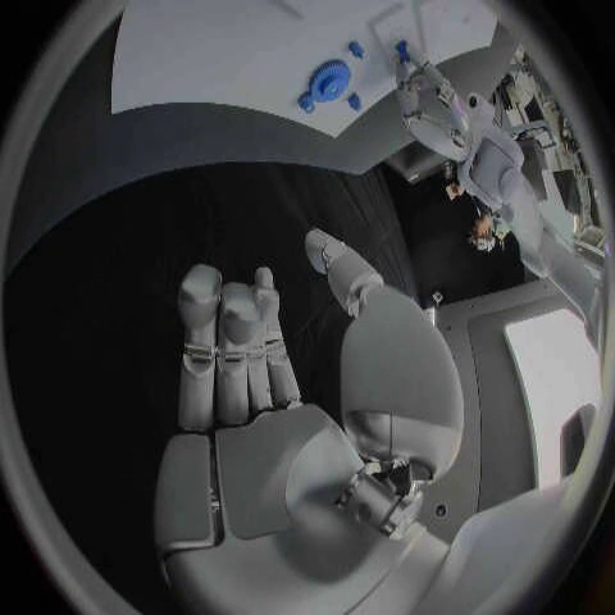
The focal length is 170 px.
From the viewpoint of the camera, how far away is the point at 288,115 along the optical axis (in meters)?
0.202

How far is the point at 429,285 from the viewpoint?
2.746 metres

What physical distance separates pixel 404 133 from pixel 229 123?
0.556 m

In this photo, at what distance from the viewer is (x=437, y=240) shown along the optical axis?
2.394m

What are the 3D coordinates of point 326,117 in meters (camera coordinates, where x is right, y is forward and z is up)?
(0.043, 0.236, 0.271)

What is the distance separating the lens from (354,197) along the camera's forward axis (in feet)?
4.252

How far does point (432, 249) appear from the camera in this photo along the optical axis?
2.490 m

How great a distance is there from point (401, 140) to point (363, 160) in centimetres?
15.9

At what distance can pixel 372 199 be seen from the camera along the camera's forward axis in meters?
1.633

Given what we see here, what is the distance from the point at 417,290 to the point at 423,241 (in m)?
0.764

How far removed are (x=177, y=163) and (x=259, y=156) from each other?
6.04 inches

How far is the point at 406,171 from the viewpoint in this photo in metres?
1.169

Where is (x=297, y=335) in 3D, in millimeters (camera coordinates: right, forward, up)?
(-17, 702, -88)

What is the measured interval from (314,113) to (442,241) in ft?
10.868

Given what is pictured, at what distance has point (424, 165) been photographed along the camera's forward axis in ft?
3.653

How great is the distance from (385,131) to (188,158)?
49.0 cm

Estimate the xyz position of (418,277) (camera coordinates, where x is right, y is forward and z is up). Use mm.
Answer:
(2156, 2784, 453)

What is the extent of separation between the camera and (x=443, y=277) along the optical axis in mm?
2589

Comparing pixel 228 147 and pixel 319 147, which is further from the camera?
pixel 319 147
